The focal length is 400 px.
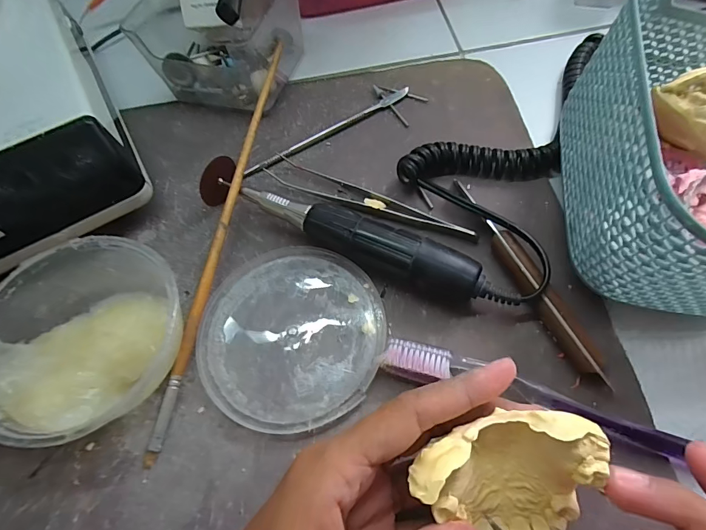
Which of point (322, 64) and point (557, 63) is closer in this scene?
point (557, 63)

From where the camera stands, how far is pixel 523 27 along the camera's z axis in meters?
0.32

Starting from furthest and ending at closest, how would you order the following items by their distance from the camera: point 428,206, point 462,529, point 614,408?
point 428,206 > point 614,408 > point 462,529

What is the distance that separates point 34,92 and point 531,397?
1.058 ft

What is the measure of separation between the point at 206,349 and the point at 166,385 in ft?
0.09

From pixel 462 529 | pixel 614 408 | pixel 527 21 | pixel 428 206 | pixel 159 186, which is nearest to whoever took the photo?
pixel 462 529

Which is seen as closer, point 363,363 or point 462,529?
point 462,529

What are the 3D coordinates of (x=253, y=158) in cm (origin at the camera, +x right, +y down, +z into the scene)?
(-7.0, -7.6, 29.0)

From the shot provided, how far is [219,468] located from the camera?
20.7 centimetres

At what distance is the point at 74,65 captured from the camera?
0.26m

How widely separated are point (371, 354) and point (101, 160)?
0.19 metres

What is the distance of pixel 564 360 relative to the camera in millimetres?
210

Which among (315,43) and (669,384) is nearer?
(669,384)

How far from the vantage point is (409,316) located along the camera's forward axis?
0.23 meters

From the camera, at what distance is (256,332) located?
0.24m

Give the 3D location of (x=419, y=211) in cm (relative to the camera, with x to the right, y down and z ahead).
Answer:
(4.4, -3.5, 25.6)

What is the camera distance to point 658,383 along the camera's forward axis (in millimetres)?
201

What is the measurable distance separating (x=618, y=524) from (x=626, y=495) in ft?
0.24

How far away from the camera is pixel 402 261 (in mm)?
219

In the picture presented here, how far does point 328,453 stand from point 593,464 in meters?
0.09

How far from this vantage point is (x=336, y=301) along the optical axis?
23.7cm

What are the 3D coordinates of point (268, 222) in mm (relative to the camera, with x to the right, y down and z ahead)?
(-55, -28, 265)

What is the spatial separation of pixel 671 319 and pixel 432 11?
31.1 centimetres
